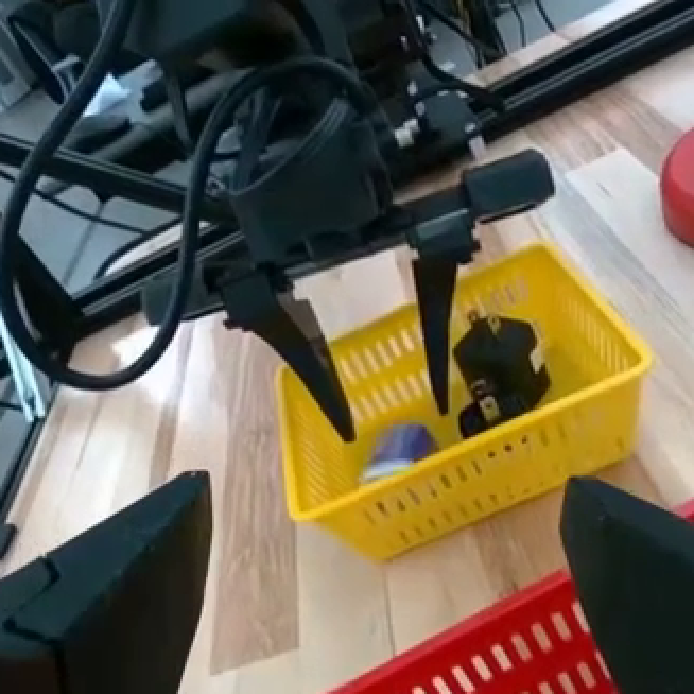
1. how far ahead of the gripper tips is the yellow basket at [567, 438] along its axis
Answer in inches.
6.1 inches
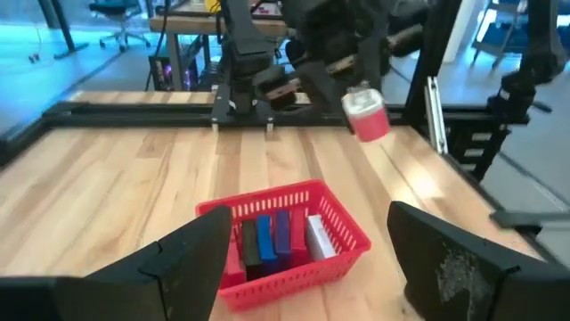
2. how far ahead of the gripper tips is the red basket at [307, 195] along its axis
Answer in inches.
8.8 inches
